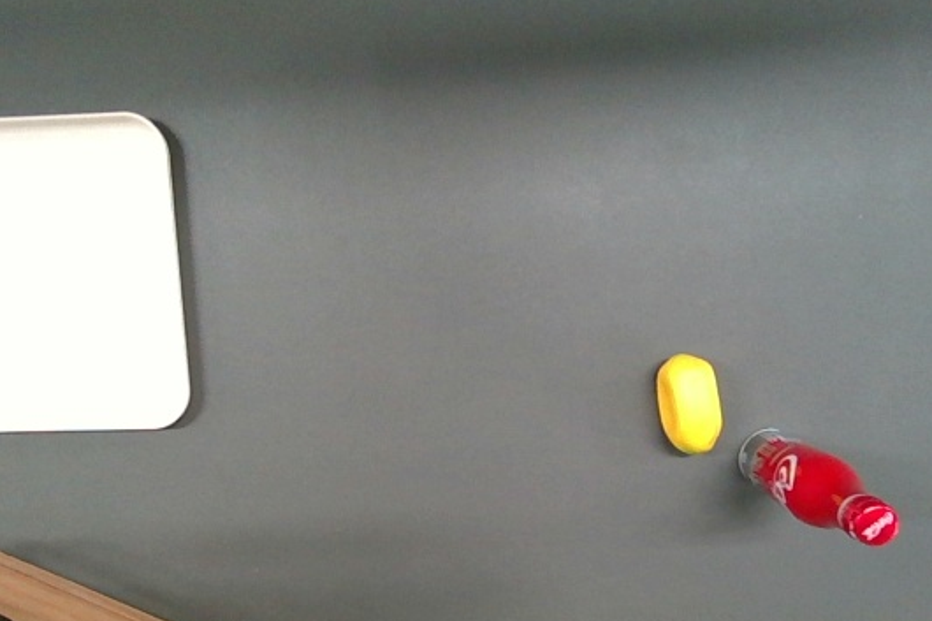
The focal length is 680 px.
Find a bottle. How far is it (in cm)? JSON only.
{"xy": [802, 477], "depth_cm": 46.9}
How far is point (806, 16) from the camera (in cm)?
54.0
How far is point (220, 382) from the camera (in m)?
0.594
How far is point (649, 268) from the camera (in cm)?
56.8
